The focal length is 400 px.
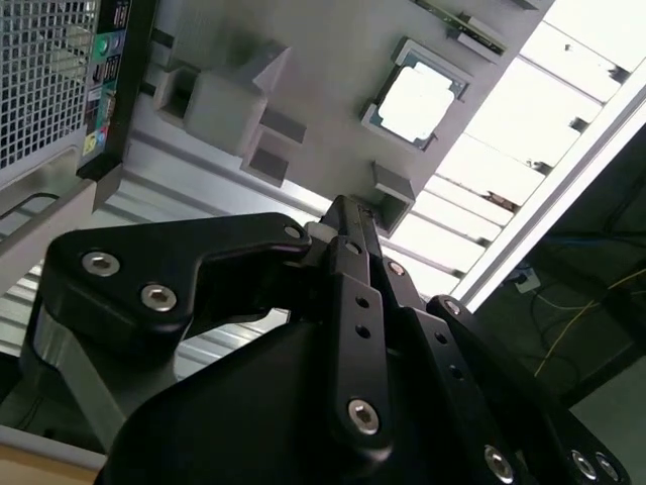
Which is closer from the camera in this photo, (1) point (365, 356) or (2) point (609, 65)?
(1) point (365, 356)

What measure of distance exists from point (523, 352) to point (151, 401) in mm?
1731

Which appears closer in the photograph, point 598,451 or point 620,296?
point 598,451

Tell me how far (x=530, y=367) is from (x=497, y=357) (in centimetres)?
173.7

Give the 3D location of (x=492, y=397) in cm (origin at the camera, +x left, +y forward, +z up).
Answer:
(-4.1, 9.6, -3.8)

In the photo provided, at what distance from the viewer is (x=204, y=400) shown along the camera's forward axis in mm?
62

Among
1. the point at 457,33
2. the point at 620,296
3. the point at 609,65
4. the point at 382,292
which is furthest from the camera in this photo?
the point at 620,296

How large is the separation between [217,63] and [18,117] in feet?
0.440

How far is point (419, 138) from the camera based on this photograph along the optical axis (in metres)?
0.297

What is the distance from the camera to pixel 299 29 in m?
0.272

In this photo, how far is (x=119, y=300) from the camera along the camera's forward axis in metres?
0.067

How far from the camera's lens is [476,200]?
341 mm

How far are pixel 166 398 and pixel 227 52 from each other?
0.905ft

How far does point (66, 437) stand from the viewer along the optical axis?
1999 mm

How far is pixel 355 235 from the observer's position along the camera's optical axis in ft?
0.451

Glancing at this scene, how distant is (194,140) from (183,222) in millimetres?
251

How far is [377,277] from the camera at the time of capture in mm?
122

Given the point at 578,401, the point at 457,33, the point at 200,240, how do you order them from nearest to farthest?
the point at 200,240, the point at 457,33, the point at 578,401

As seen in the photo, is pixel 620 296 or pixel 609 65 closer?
pixel 609 65

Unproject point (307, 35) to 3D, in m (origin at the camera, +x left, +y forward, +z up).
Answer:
(0.010, 0.274, 0.141)

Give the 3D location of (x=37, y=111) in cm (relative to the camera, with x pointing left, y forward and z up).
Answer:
(15.0, 20.9, 6.8)

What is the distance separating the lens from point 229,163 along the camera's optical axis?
0.332 m

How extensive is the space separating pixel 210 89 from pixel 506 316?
4.954ft
